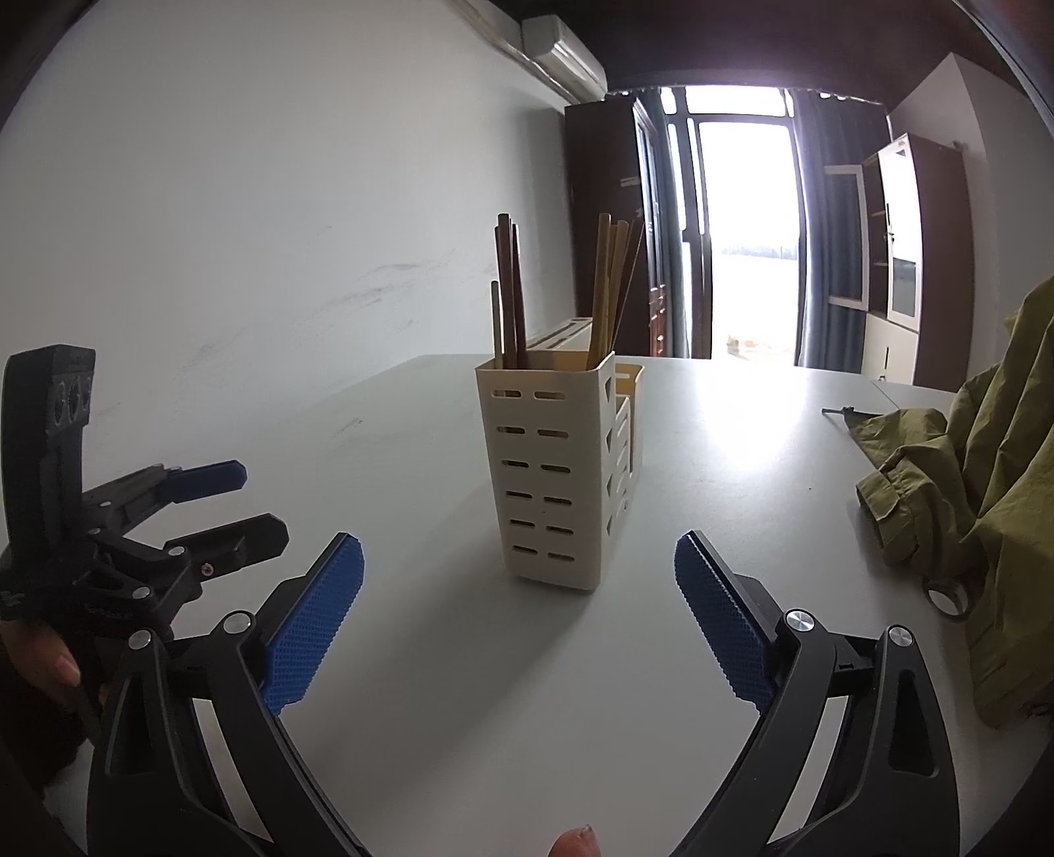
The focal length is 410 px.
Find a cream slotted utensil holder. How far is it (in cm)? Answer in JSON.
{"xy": [561, 426], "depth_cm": 23.4}
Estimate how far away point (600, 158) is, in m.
1.900
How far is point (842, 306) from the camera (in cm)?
221.9
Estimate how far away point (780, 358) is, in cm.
286.1
